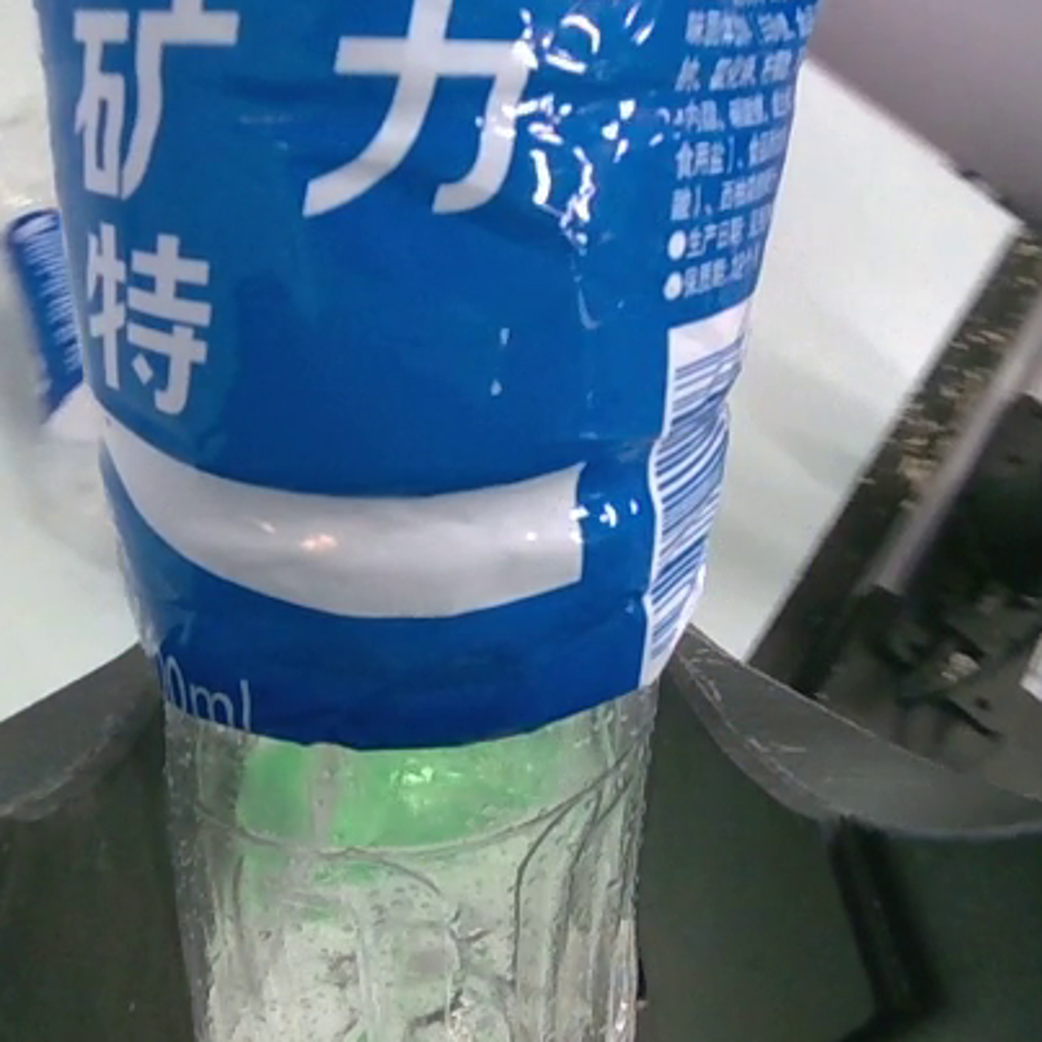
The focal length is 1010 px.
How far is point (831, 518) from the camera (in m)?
0.517
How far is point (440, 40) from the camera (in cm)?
6.6
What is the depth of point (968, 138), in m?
0.698
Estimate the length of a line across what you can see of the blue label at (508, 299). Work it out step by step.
Physical size ≈ 5.5 cm
Edge pixels: (78, 299), (745, 299)
Size in the image = 745 - 78 = 667 px
